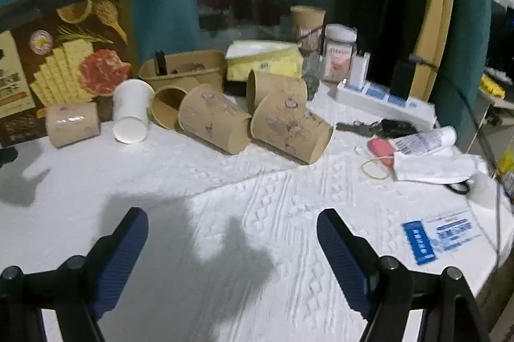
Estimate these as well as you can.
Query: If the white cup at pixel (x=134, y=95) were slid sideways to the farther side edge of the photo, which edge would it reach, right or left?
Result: right
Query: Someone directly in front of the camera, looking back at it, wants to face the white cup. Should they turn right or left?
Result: right
